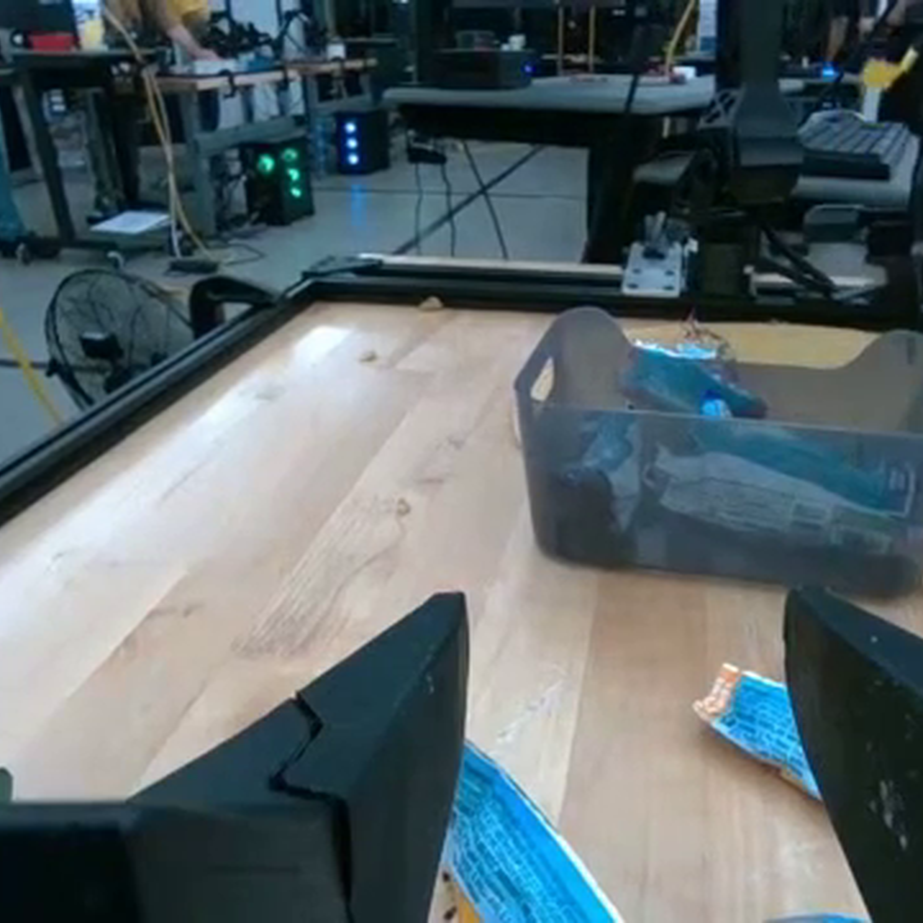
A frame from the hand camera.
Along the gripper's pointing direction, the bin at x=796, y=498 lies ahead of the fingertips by 22.5 centimeters.
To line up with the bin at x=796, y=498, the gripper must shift right.
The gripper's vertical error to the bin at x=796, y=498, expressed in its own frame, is 7.5 centimeters down.
